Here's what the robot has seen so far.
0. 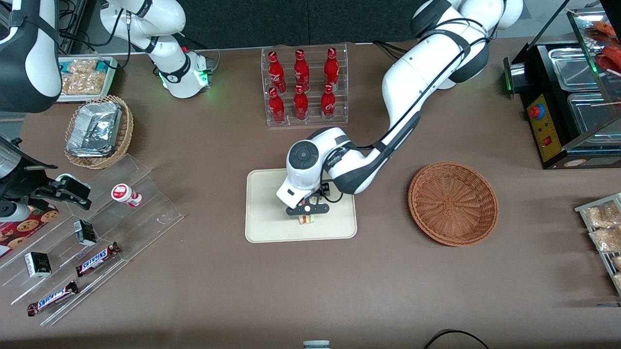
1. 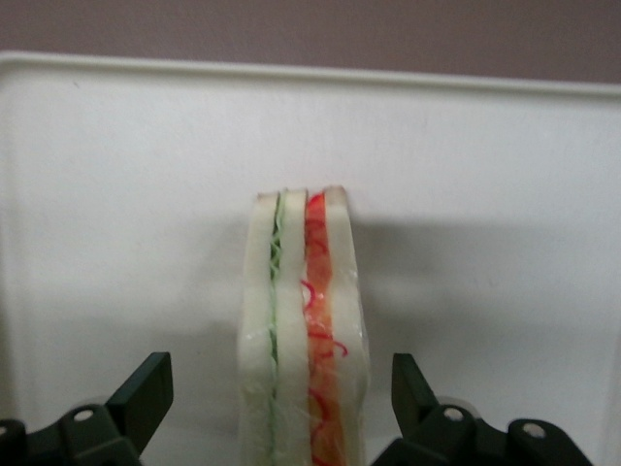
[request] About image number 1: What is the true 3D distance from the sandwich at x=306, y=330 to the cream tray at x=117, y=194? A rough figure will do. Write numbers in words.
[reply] Thirteen centimetres.
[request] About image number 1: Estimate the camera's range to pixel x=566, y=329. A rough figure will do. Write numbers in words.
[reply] Twenty-two centimetres.
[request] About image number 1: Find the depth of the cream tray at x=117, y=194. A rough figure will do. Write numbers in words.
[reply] Twenty centimetres.
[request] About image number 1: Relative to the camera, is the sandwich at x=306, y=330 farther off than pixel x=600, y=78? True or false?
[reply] False.
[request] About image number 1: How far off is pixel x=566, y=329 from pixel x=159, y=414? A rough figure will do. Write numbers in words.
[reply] Twenty-two centimetres.
